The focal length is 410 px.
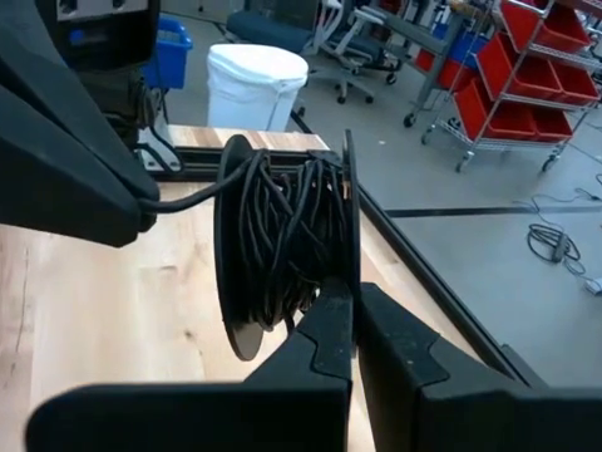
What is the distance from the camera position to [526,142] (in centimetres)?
312.3

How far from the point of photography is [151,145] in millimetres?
596

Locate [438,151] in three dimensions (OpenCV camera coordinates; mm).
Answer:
(1104, -599, 3207)

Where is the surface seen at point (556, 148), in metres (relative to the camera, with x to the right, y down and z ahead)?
(2.281, -0.689, 3.509)

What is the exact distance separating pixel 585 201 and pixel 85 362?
3.83 metres

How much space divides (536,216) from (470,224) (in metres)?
0.69

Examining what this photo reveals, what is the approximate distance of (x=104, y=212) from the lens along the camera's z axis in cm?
8.0

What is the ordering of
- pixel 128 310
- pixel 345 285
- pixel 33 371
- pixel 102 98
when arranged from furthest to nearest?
pixel 102 98
pixel 128 310
pixel 33 371
pixel 345 285

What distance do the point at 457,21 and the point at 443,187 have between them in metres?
1.39

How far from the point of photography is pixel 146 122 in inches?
21.12

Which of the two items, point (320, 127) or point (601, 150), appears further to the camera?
point (601, 150)

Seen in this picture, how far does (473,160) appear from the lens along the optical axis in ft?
10.69

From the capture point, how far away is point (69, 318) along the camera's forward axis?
0.38m

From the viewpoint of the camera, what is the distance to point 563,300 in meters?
2.03

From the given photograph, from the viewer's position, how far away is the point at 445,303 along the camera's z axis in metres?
0.53

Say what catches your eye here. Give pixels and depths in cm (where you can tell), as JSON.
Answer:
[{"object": "cord", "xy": [179, 205]}, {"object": "spool", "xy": [282, 239], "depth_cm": 11.8}]

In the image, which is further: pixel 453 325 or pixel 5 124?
pixel 453 325

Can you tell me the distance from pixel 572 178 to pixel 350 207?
4.25m
